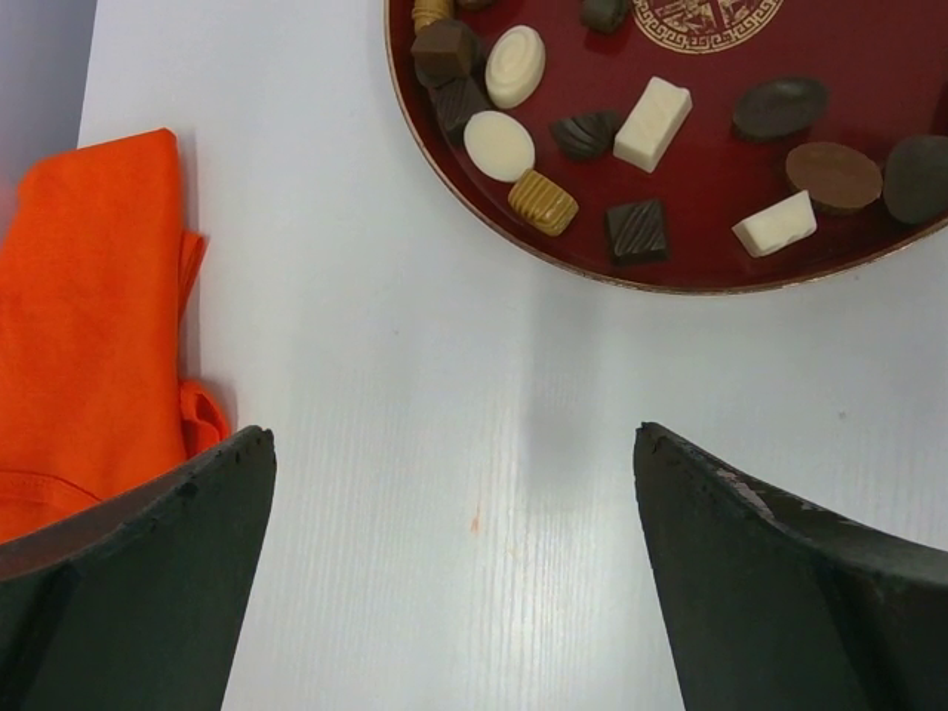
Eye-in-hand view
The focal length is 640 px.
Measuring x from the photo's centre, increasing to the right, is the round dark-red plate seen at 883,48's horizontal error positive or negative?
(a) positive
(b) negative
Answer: a
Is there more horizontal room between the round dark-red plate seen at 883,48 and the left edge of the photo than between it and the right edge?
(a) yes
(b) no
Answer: a
